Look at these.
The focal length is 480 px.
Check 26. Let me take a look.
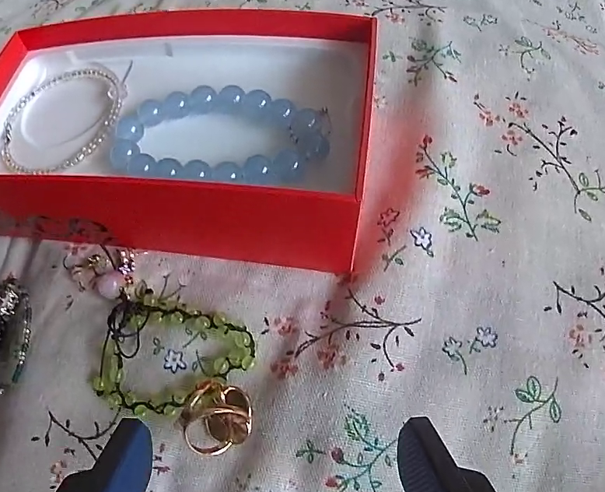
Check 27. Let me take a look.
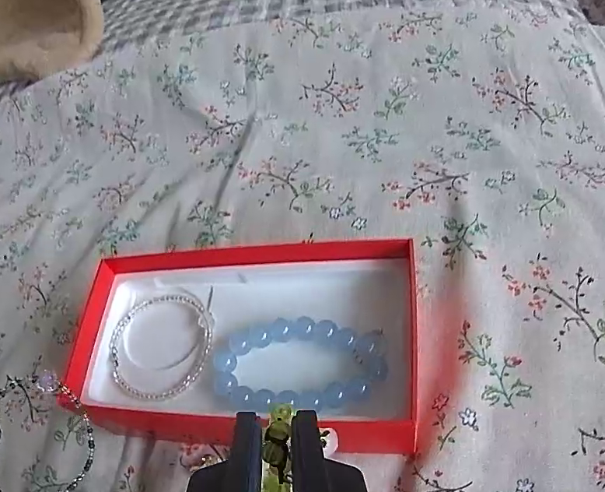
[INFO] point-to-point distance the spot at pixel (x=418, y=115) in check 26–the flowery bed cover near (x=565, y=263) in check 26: 0.098 m.
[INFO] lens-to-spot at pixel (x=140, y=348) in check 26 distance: 0.181 m.
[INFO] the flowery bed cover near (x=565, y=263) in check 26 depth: 0.188 m.
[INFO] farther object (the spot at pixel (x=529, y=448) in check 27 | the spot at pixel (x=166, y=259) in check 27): The spot at pixel (x=166, y=259) in check 27.
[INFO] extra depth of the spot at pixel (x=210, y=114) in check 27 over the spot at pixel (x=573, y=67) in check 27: 0.090 m.
